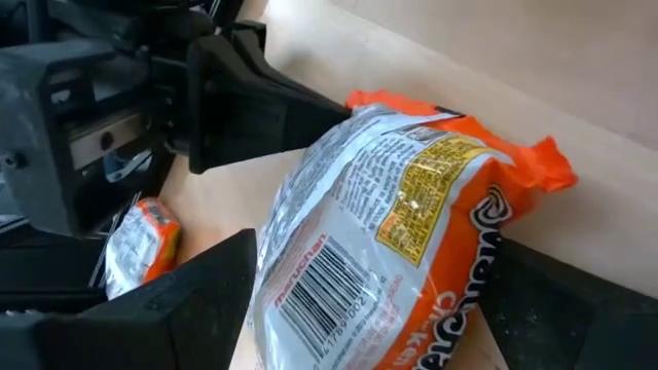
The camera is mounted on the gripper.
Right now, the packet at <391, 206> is 0.02 meters from the gripper tips.
